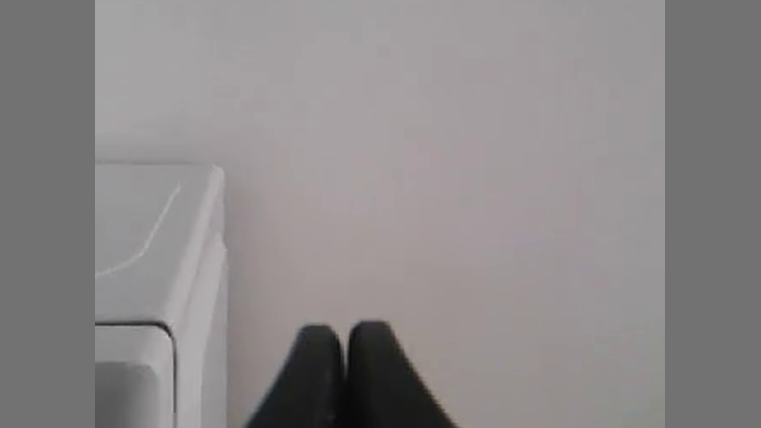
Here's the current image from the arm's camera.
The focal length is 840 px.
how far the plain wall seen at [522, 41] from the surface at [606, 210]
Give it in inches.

5.2

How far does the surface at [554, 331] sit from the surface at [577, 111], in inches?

6.3

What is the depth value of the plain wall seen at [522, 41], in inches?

21.3

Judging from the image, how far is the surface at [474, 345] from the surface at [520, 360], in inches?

1.4

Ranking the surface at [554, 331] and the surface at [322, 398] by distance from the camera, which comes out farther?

surface at [554, 331]

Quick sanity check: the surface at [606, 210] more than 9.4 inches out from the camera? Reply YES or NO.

YES

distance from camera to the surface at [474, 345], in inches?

23.9

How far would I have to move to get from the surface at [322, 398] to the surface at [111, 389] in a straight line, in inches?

6.7

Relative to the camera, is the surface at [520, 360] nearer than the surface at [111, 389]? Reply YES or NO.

NO

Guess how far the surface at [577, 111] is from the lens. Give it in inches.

22.1

